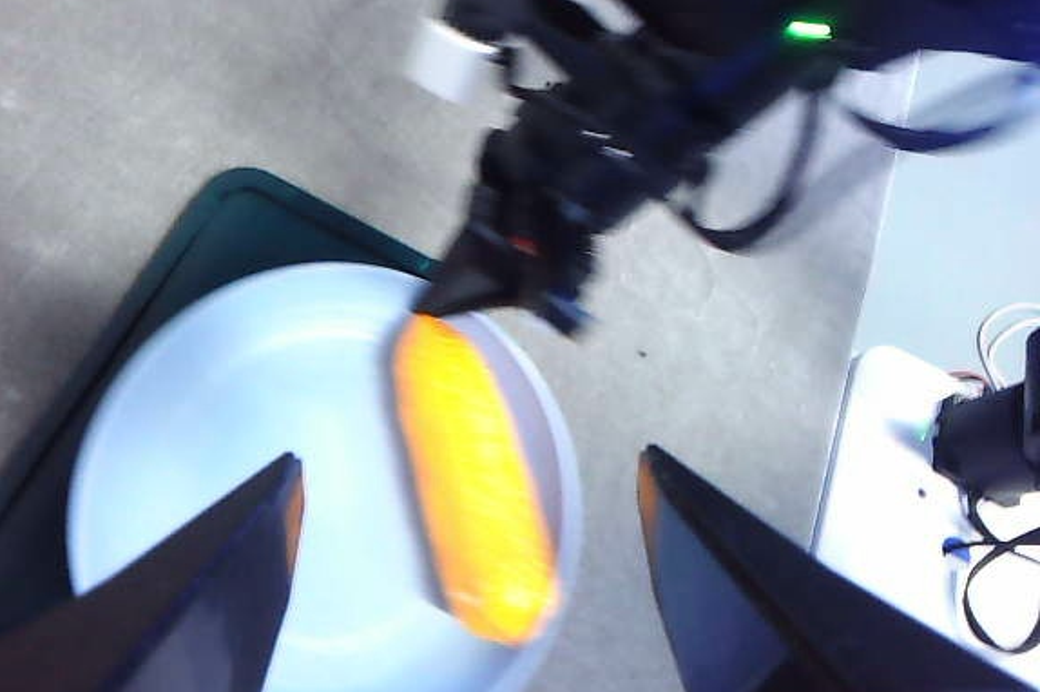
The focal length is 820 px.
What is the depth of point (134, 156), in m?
0.459
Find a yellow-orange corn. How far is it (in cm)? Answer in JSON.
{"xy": [486, 526], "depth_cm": 35.4}
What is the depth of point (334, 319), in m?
0.408
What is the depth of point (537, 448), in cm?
38.3
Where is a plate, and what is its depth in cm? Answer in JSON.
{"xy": [269, 368], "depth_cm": 39.5}
